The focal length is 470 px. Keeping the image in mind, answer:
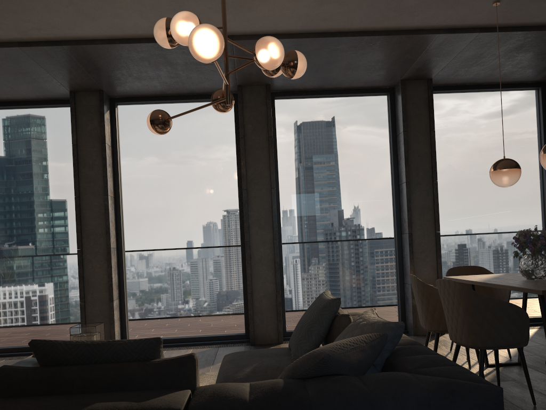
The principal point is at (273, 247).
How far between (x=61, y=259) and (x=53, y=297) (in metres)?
0.46

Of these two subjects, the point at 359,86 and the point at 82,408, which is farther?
the point at 359,86

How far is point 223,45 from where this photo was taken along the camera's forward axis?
2451mm

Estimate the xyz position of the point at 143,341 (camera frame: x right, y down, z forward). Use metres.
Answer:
(-0.51, 0.37, 1.87)

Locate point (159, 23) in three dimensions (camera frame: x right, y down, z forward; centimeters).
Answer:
(-74, -145, 306)

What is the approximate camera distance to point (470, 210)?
230 inches

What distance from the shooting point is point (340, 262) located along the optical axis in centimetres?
578

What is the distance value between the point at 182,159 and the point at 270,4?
2.39m

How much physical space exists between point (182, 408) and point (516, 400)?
254cm

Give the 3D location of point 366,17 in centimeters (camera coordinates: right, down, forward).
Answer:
(81, -199, 408)

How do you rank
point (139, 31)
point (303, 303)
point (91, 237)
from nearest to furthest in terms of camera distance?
point (139, 31), point (91, 237), point (303, 303)

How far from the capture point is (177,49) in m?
4.42

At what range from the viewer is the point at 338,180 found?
19.0 ft

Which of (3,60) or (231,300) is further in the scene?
(231,300)

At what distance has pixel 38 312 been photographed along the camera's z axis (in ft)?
18.5

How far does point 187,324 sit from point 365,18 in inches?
150

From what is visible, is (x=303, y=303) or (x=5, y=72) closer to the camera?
(x=5, y=72)

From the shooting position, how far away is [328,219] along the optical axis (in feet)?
19.0

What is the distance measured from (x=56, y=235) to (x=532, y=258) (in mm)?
5009

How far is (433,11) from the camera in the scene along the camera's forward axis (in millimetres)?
4028

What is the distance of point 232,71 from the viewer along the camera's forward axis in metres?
3.05

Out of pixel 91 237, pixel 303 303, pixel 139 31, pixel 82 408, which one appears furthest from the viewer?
pixel 303 303

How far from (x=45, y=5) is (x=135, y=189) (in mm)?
2365
